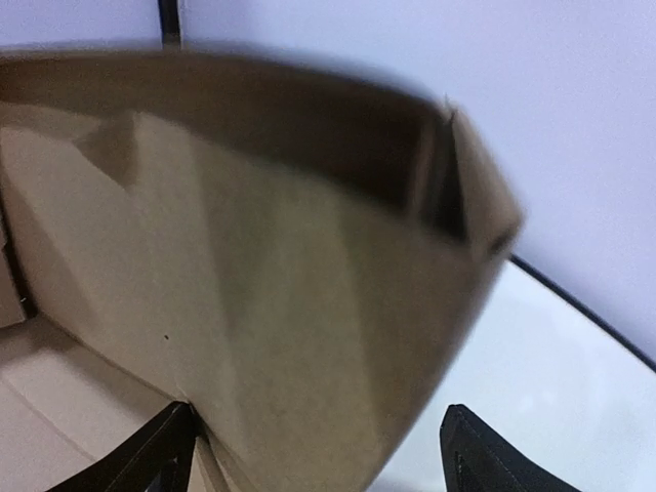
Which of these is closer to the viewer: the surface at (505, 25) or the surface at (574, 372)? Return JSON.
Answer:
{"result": "surface at (505, 25)"}
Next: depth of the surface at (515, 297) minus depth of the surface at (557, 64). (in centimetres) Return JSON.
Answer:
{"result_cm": 11.1}
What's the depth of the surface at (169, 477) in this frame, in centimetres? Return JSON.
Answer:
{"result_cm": 7.5}
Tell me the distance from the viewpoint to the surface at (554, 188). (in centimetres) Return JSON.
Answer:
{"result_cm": 35.3}
